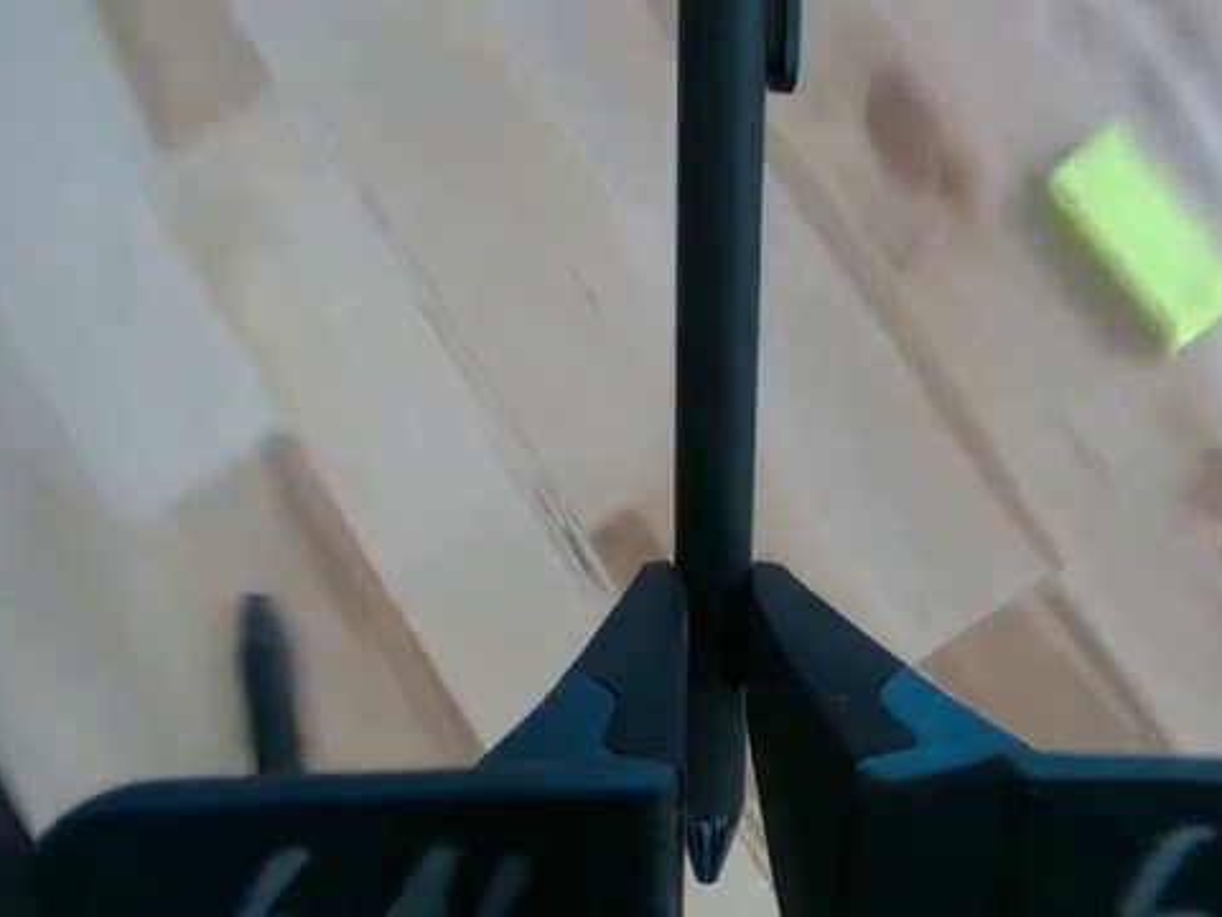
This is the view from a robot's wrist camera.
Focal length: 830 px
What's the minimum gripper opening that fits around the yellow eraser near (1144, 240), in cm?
2.1 centimetres
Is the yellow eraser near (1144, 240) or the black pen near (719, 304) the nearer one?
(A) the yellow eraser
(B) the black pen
(B)
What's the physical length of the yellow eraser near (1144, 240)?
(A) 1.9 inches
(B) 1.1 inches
(A)
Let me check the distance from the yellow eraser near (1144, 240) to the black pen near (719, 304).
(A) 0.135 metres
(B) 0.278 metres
(A)
